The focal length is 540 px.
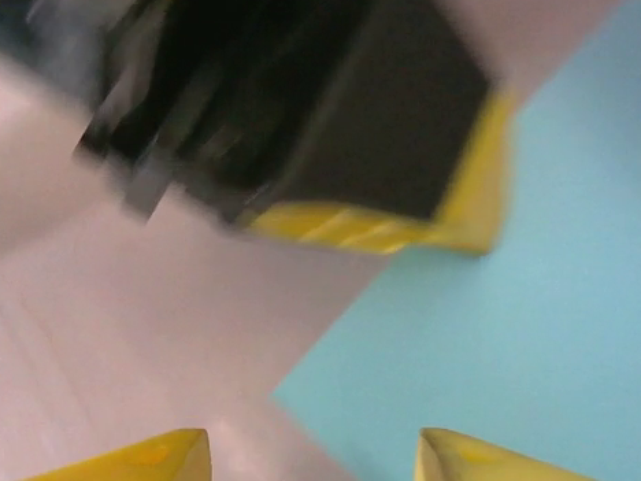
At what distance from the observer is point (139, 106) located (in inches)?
4.00

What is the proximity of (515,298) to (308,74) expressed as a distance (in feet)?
0.31

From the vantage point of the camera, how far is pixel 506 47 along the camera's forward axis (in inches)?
7.55

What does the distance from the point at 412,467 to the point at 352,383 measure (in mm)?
31

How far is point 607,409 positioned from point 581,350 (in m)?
0.02

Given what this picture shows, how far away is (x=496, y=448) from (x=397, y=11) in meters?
0.08

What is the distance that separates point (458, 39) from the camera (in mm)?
115

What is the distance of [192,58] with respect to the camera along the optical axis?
0.331 ft

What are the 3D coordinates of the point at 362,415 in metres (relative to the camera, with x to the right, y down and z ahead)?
(0.013, 0.054, 0.164)

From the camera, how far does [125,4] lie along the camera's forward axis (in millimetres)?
76

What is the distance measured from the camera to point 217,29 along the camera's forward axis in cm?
10.1

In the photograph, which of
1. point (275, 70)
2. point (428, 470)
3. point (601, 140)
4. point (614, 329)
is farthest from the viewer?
point (601, 140)

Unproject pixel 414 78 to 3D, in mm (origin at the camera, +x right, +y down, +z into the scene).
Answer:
(19, -32, 110)

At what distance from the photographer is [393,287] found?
175mm

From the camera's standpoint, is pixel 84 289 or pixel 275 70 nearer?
pixel 275 70

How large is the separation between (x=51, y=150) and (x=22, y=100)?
4.9 cm

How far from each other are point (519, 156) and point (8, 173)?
246 mm

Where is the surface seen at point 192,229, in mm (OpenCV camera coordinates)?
(-51, -4, 215)

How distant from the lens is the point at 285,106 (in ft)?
0.35

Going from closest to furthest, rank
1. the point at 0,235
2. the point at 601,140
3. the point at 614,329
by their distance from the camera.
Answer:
the point at 614,329 → the point at 601,140 → the point at 0,235

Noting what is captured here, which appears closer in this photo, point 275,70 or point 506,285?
point 275,70

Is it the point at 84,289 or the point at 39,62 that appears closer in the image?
the point at 39,62

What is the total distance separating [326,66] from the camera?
0.345ft
